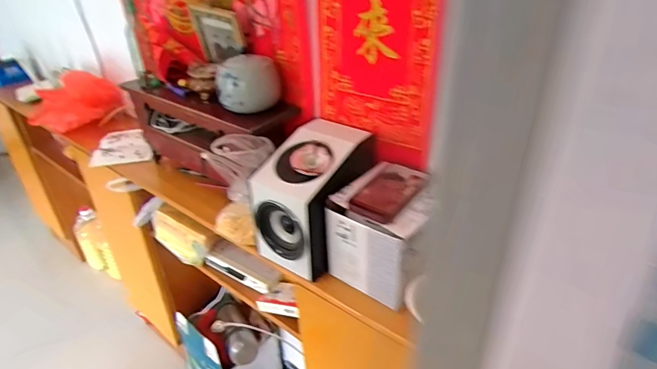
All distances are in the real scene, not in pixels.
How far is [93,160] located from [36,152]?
103.1cm

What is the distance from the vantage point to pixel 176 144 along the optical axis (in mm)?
1137

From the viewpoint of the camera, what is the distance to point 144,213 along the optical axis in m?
1.257

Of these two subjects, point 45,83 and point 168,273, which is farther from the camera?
point 45,83

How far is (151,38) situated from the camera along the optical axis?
1.074 m

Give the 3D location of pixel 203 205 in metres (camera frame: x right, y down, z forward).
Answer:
(-0.358, 0.060, 1.183)

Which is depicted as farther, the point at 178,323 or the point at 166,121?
the point at 178,323

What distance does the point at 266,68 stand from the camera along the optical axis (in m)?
0.896

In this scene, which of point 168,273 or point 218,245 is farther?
point 168,273

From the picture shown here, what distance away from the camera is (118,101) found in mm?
1677

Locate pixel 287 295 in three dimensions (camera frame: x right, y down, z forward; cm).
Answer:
(-9.7, 26.3, 98.3)

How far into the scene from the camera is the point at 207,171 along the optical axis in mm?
1012

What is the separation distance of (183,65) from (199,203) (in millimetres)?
384

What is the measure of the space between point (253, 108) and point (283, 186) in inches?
8.48

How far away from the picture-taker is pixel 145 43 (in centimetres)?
104.9

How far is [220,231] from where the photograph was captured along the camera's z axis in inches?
34.57

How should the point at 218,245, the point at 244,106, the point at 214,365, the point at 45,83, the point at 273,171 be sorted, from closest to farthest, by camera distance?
the point at 273,171
the point at 244,106
the point at 218,245
the point at 214,365
the point at 45,83

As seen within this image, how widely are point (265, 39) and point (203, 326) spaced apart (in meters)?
1.069

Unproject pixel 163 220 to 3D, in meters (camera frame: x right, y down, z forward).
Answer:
(-0.465, 0.100, 1.163)

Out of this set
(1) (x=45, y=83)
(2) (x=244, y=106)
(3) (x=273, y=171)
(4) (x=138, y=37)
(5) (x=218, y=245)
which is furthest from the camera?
(1) (x=45, y=83)

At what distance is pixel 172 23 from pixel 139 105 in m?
0.235

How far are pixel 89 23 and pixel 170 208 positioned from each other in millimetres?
884

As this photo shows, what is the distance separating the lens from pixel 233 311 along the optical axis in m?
1.689
